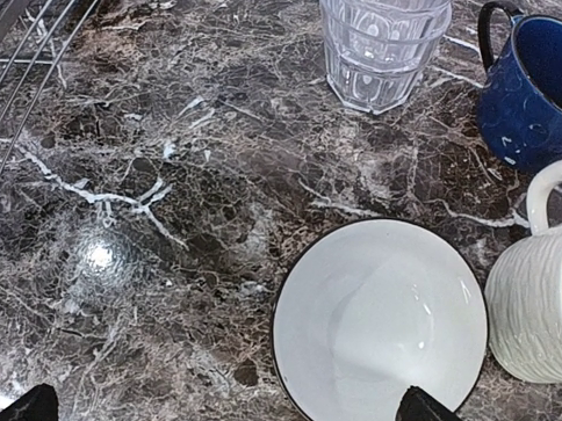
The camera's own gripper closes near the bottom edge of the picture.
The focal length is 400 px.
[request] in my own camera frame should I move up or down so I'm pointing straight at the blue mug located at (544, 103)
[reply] up
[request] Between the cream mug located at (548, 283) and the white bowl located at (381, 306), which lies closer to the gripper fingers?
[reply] the white bowl
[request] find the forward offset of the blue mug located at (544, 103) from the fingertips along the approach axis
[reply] around 123 mm
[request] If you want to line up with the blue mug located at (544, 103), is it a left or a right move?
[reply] right
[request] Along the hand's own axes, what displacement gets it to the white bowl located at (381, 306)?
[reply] right 73 mm; down 30 mm; forward 80 mm
